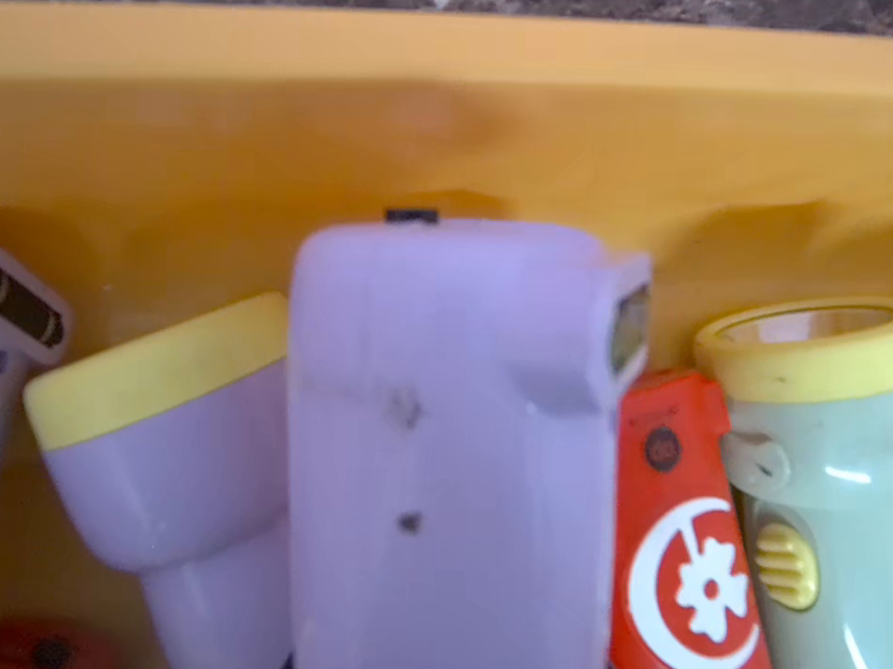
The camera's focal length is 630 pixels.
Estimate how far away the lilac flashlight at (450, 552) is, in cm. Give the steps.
True size ≈ 3.5 cm
Edges: (292, 548), (612, 557)
Apparent size = √((612 - 292)² + (557 - 548)²) = 320 px
Depth = focal length · true size / apparent size = 630 · 3.5 / 320 = 6.9 cm
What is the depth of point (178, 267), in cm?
12.6
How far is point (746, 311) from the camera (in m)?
0.153
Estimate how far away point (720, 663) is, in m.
0.120
